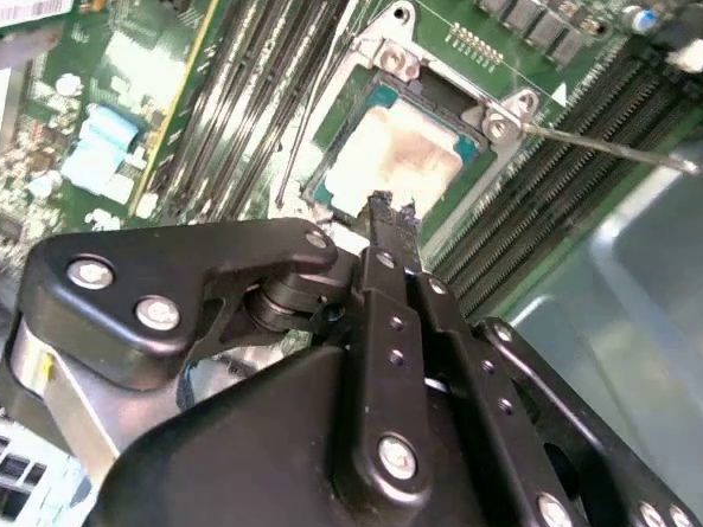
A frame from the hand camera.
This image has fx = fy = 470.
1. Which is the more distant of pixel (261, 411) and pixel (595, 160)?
Pixel (595, 160).
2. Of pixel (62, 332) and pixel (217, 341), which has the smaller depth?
Pixel (62, 332).
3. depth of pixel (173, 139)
About 0.165 metres.
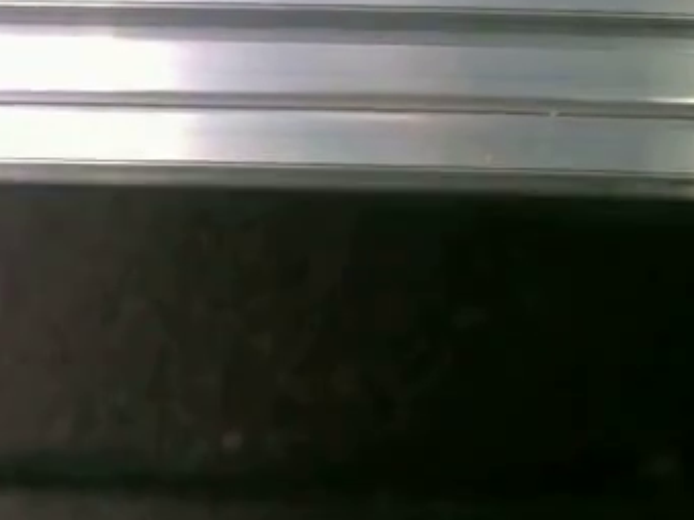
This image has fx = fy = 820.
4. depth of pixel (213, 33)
About 0.211 metres.
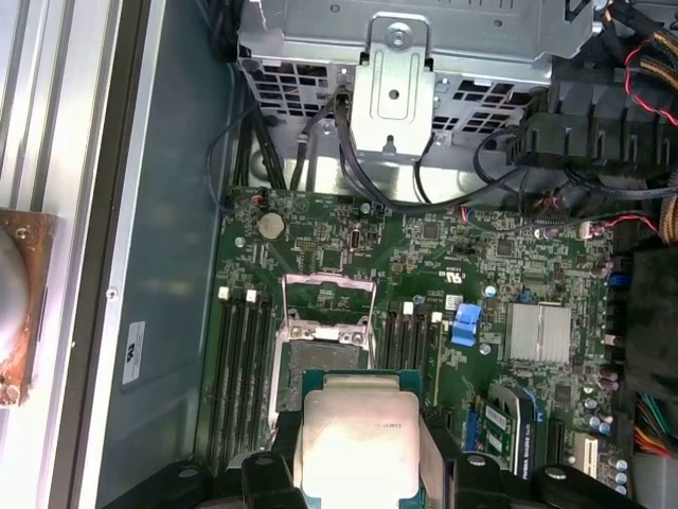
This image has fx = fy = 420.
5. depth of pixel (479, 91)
About 0.271 metres.
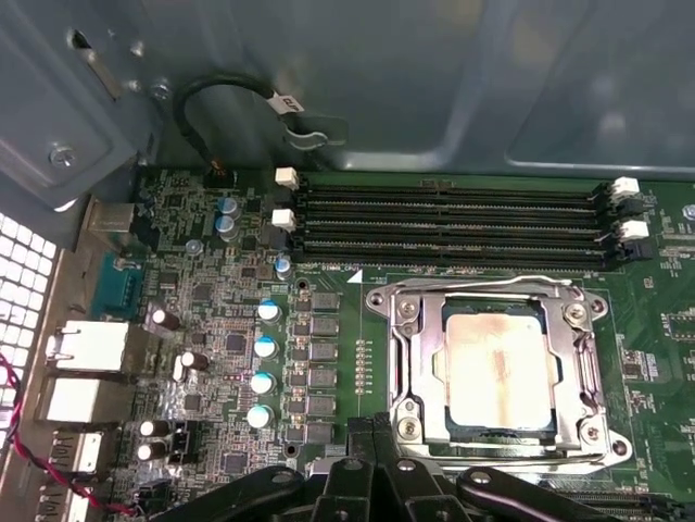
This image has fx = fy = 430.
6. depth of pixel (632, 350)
About 0.177 metres.
